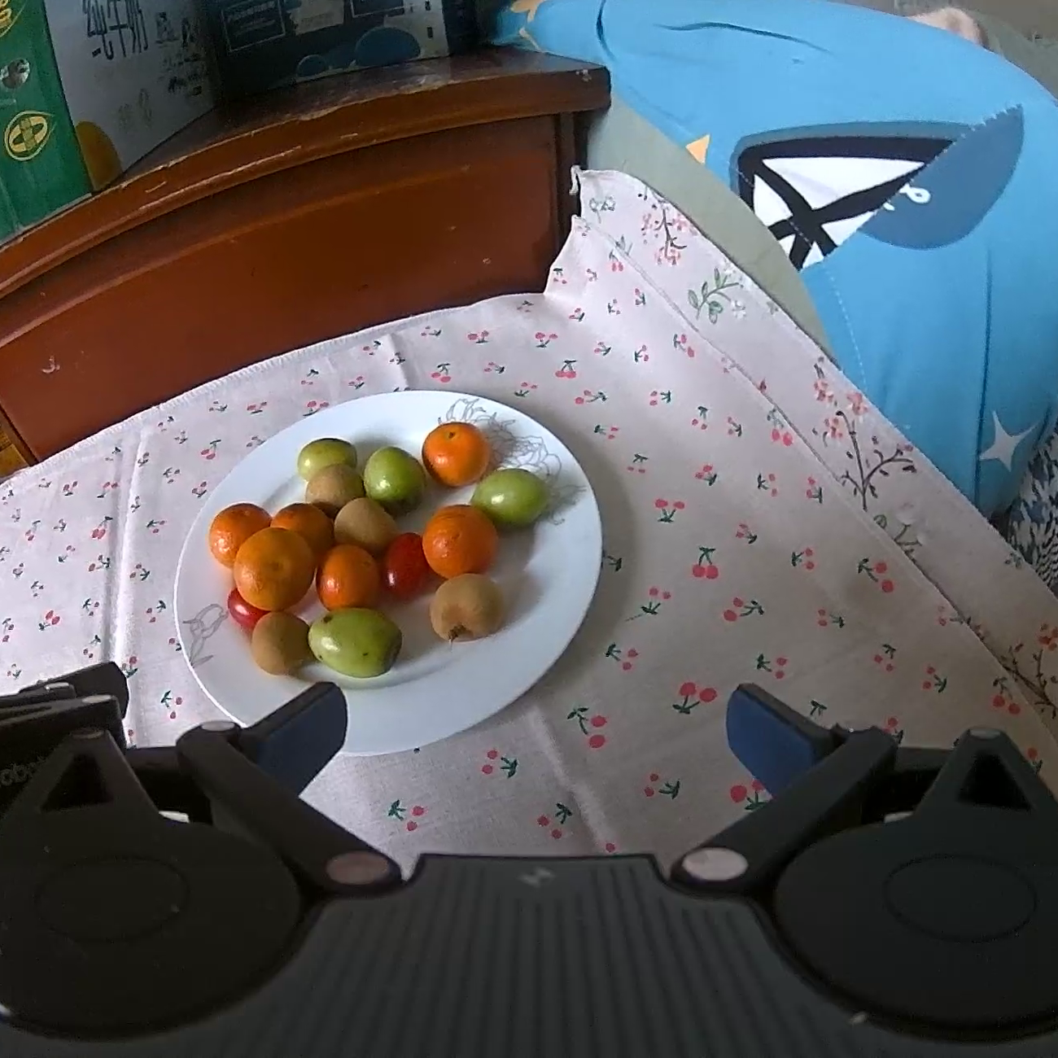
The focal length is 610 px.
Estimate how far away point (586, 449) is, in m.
0.319
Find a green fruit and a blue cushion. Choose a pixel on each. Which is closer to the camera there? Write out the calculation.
Green fruit: pixel (353, 641), depth ≈ 22.3 cm
Blue cushion: pixel (951, 205), depth ≈ 13.3 cm
Comparison: 13.3 < 22.3
Closer to the camera: blue cushion
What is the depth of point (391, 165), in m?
0.307
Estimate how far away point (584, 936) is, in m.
0.047
